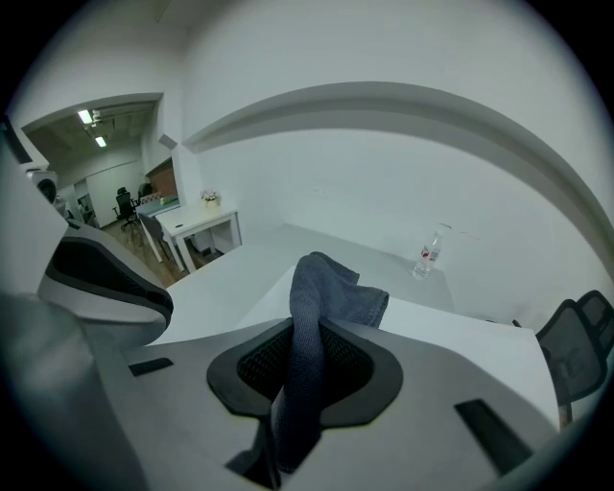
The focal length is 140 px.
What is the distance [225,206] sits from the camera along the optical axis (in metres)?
1.300

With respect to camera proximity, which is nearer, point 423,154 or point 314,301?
point 314,301

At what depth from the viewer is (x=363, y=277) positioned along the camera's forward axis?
562 millimetres

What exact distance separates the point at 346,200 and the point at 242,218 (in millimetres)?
964

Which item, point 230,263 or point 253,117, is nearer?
point 230,263

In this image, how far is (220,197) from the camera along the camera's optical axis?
52.10 inches

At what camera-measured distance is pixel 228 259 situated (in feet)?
1.967

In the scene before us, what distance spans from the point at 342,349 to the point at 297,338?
0.033 m

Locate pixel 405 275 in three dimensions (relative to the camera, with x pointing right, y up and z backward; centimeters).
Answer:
(44.3, -12.6, -58.2)

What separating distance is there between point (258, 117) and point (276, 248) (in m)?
0.901

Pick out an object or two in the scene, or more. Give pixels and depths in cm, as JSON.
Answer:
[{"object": "cloth", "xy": [331, 292], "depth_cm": 12.2}]

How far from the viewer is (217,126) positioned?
0.832m

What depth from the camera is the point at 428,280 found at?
0.554 metres

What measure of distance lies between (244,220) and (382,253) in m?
1.149

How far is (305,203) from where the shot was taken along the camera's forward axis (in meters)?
0.854

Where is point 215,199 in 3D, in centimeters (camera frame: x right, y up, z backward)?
(-92.6, 48.3, -126.3)

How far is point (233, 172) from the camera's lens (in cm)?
107.4

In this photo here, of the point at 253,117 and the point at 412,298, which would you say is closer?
the point at 412,298
